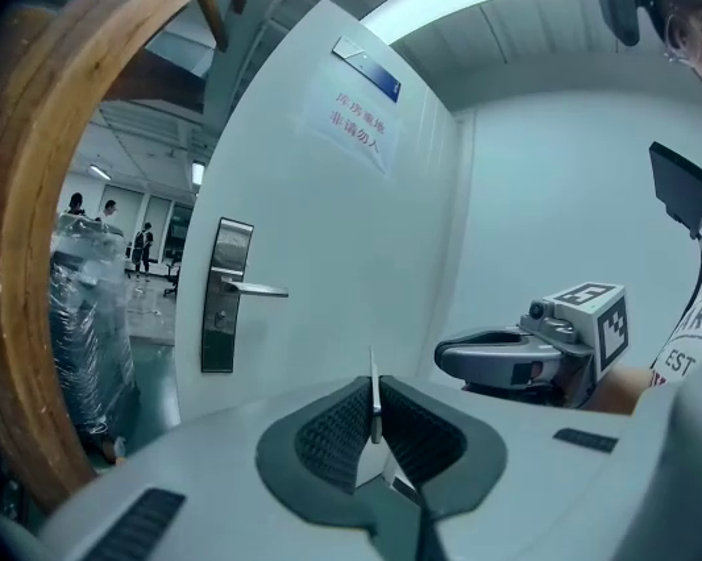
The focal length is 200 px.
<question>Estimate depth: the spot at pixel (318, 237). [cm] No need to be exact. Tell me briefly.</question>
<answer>Maybe 51 cm.</answer>
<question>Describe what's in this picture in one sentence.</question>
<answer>A fisheye gripper-camera view of an open pale door with a lever handle and a red-lettered Chinese sign, with a thin metallic object between the dark gripper fingers, a person at right holding another gripper with black-and-white markers, and people in a room beyond on the left.</answer>
